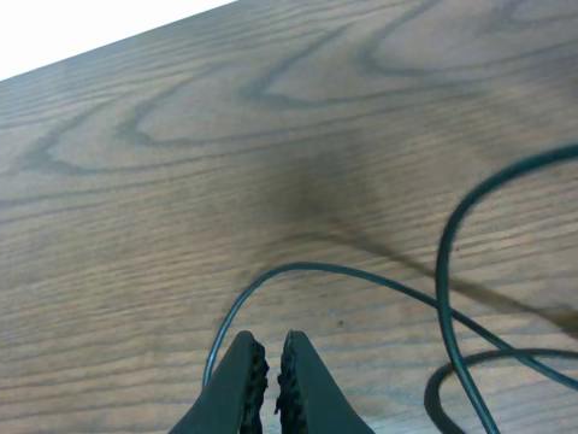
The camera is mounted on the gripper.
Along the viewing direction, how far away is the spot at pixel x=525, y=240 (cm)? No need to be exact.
About 25 centimeters.
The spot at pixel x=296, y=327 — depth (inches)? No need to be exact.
About 10 inches.
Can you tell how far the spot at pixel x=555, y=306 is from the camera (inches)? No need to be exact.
About 9 inches.
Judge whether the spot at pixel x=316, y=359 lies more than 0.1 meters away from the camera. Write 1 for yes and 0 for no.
0
